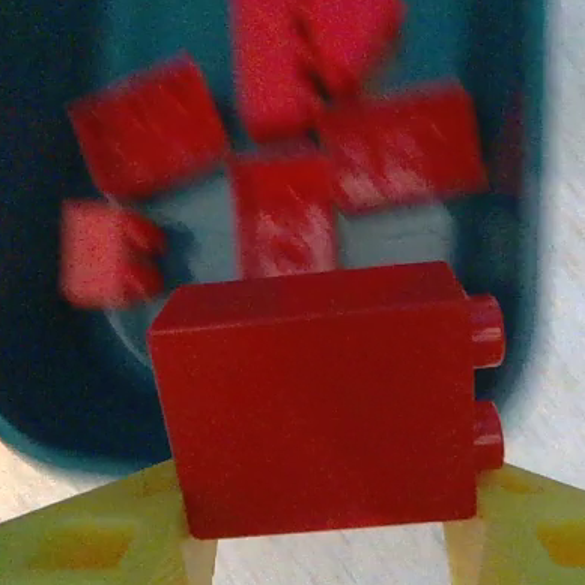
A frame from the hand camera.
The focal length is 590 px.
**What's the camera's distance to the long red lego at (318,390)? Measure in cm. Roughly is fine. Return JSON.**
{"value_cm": 7}

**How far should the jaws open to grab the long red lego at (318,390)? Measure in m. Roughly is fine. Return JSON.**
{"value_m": 0.04}

